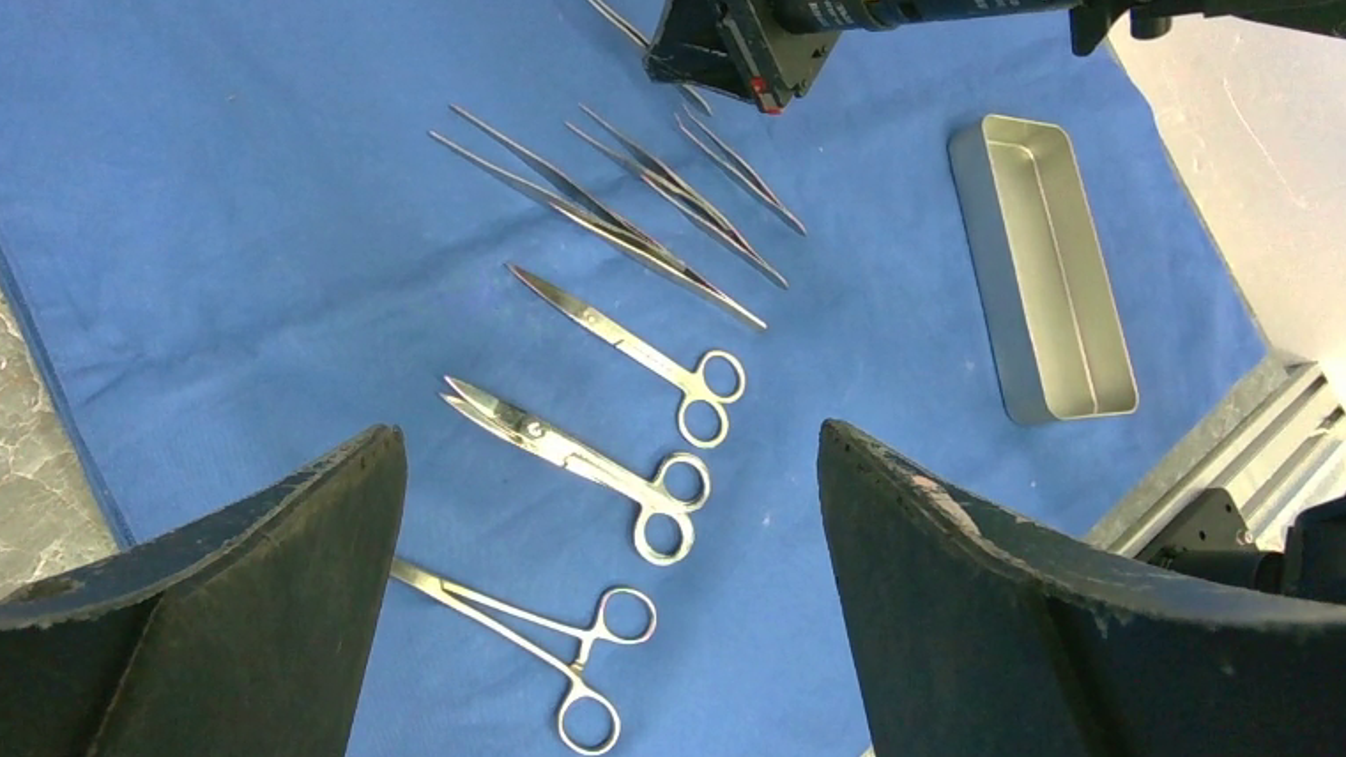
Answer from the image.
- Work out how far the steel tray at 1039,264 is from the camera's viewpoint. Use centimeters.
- 51.3cm.
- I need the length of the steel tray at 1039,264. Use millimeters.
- Around 204mm long.
